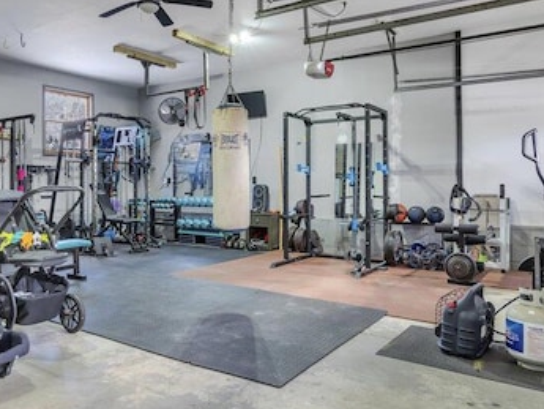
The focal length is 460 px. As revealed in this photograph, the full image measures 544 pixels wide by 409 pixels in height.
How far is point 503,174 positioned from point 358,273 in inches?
110

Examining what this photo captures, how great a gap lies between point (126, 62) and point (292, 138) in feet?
11.7

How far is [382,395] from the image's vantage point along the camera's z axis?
2.87m

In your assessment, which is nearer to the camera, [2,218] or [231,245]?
[2,218]

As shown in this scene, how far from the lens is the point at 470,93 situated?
24.5ft

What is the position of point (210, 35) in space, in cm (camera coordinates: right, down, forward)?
(-101, -270, 712)

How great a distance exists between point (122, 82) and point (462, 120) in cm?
712

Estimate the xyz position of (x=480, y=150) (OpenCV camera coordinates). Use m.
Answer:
(3.11, -0.84, 7.46)

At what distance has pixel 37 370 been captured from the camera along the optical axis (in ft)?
9.69

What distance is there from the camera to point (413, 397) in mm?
2876

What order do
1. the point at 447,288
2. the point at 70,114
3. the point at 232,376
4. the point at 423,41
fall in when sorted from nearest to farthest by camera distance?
1. the point at 232,376
2. the point at 447,288
3. the point at 423,41
4. the point at 70,114

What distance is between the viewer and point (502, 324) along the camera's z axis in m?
4.45

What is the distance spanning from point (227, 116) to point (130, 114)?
24.7 ft

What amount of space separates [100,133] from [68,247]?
174 inches

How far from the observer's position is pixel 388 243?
289 inches

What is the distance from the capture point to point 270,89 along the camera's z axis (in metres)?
9.39

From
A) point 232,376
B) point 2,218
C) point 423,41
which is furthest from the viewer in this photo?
point 423,41

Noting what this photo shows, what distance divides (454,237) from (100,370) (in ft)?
15.9

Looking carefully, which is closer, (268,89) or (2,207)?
(2,207)

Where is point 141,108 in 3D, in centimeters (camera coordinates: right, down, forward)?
(-330, -241, 1099)

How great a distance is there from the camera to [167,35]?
698 centimetres

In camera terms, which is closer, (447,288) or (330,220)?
(447,288)

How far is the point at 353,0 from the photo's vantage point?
19.2 feet
